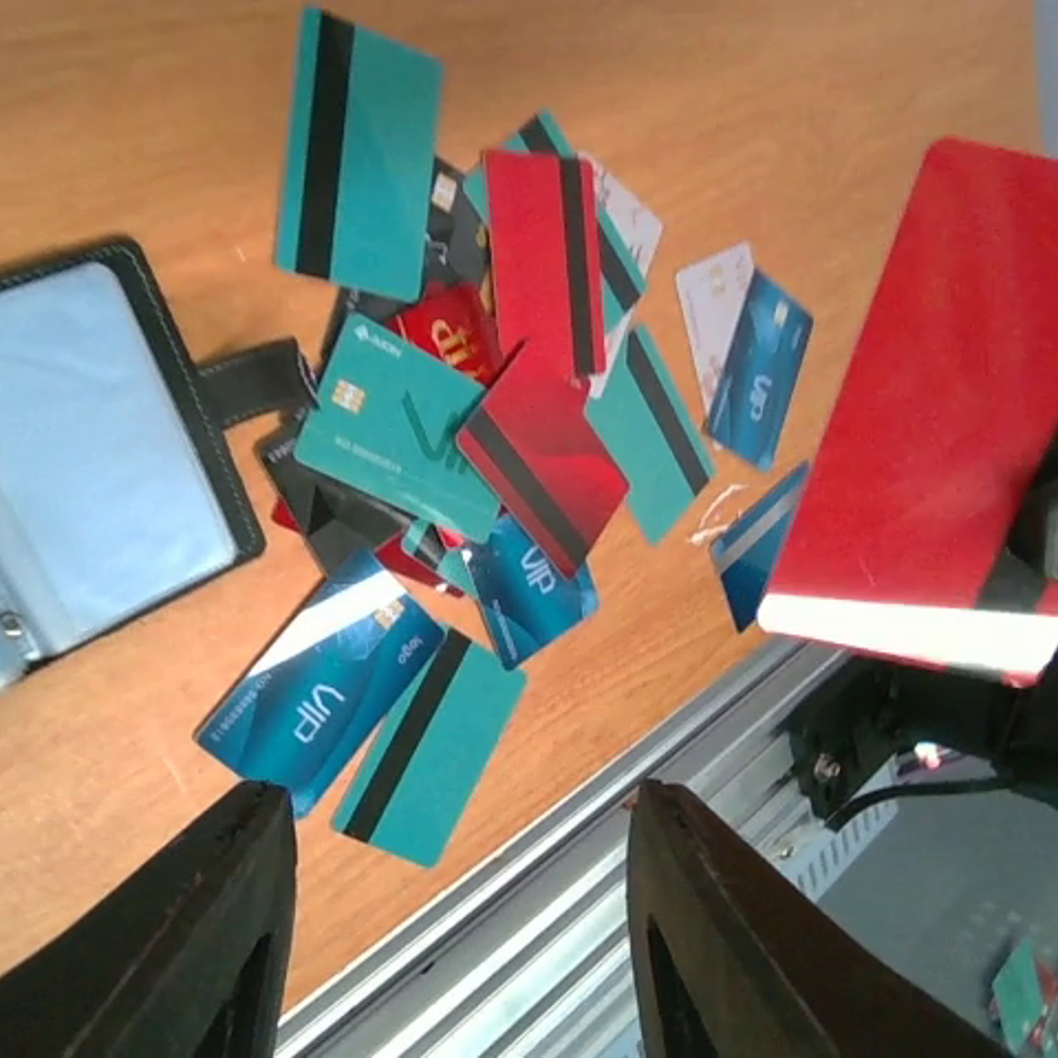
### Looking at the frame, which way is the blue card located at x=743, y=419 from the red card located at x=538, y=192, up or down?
down

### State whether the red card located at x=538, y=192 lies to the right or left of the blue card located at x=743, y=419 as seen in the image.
left

